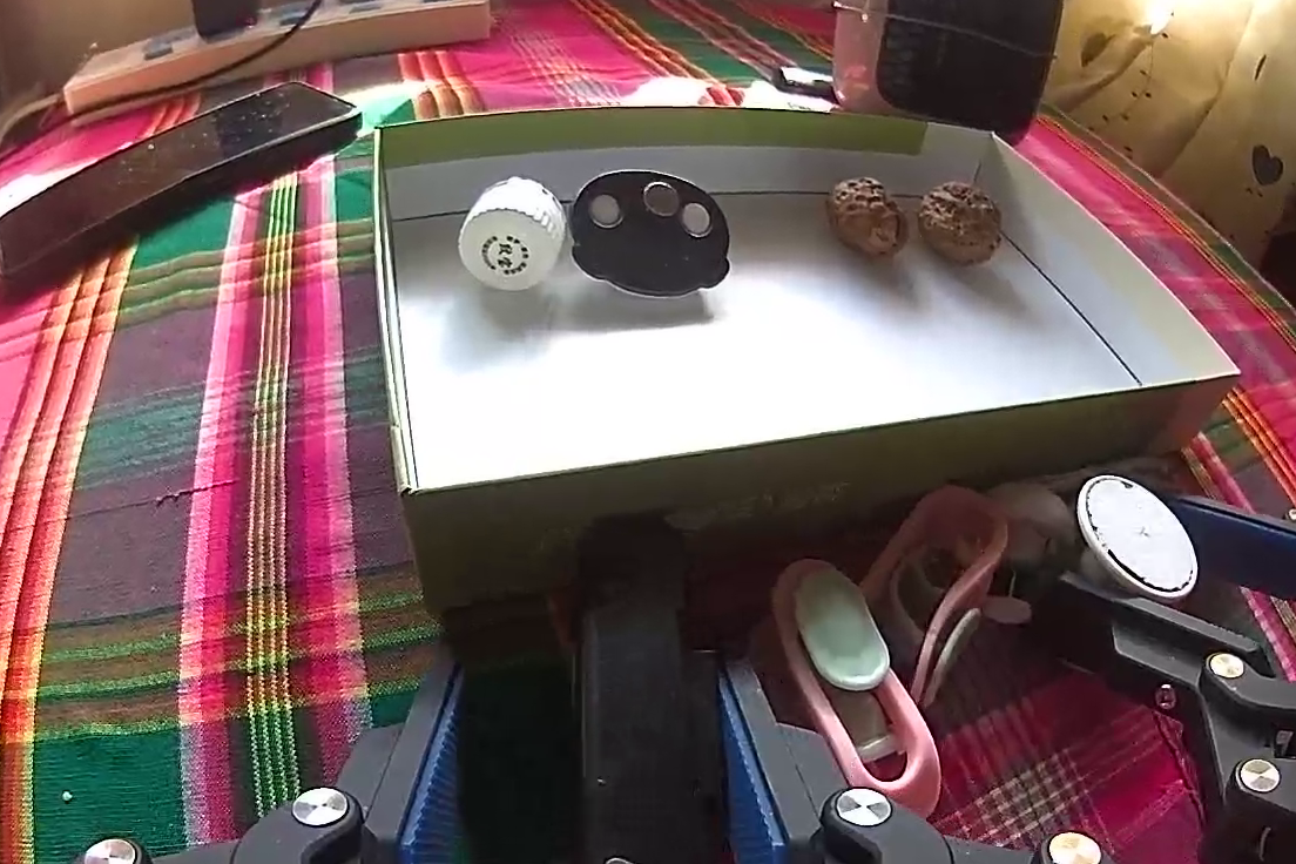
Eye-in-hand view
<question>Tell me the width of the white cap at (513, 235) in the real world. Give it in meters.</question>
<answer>roughly 0.027 m</answer>
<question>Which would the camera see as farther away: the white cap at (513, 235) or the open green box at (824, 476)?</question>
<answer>The farther one is the white cap.</answer>
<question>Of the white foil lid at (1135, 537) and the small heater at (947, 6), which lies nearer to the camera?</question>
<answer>The closer one is the white foil lid.</answer>
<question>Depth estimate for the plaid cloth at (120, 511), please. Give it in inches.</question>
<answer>Its depth is about 5.7 in.</answer>
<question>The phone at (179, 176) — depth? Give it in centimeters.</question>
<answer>Looks like 22.4 cm.</answer>
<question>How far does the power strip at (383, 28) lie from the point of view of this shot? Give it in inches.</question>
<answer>Maybe 13.1 in.</answer>
